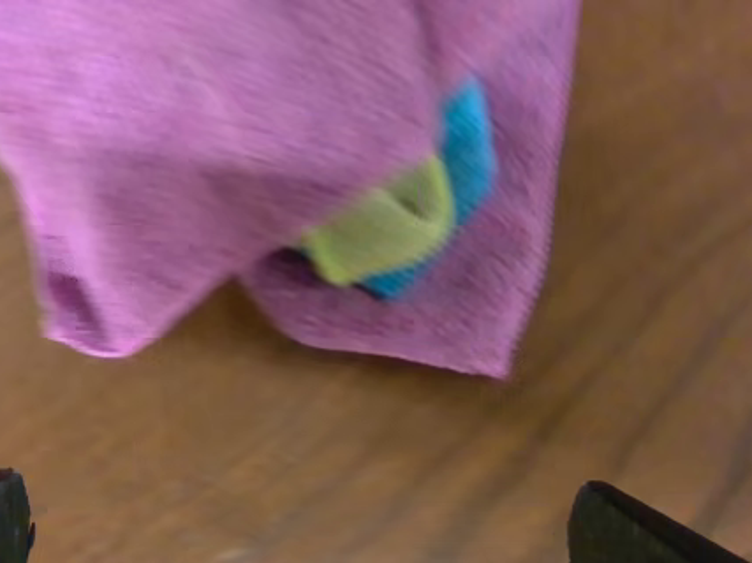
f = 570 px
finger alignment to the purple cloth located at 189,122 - 2.5 centimeters left; 5.7 centimeters up
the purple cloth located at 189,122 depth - 13.3 centimeters
